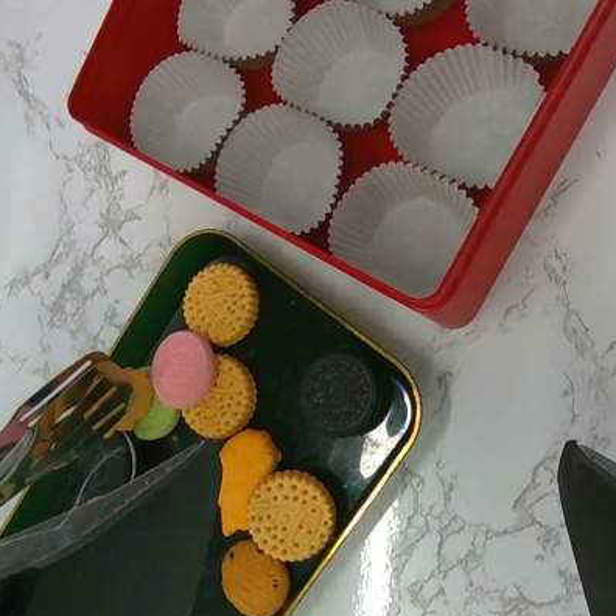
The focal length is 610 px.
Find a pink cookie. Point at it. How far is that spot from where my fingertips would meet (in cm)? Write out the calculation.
Where the fingertips would meet: at (386, 460), depth ≈ 14.9 cm
Pink cookie: at (184, 366), depth ≈ 34.2 cm
Forward = object depth - fingertip depth = 34.2 - 14.9 = 19.3 cm
Right of the fingertips ≈ -11.6 cm
Down from the fingertips ≈ -2.6 cm
Total distance = sqrt(forward^2 + right^2 + down^2) = sqrt(19.3^2 + (-11.6)^2 + (-2.6)^2) = 22.7 cm
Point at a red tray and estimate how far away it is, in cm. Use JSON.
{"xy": [136, 38], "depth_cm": 34.4}
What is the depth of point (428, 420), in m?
0.318
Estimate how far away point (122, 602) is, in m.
0.097
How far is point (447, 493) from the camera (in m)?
0.313
